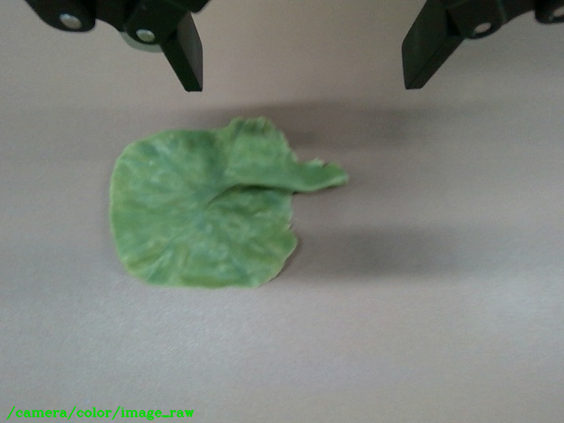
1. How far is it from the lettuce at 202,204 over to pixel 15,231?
That's roughly 0.111 meters.
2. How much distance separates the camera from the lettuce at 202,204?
0.208 meters.
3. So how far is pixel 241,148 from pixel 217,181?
I get 0.025 meters.
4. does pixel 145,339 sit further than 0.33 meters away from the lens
no
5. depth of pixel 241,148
I'd say 0.212 meters.
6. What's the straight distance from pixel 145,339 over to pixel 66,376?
~0.046 meters
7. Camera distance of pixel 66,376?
Somewhere near 0.185 meters.
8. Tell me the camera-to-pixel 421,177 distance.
About 0.221 meters from the camera.
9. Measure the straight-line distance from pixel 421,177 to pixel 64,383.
About 0.242 meters, straight-line.
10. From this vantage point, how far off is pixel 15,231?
0.201 meters from the camera.
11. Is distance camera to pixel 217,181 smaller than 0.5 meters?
yes
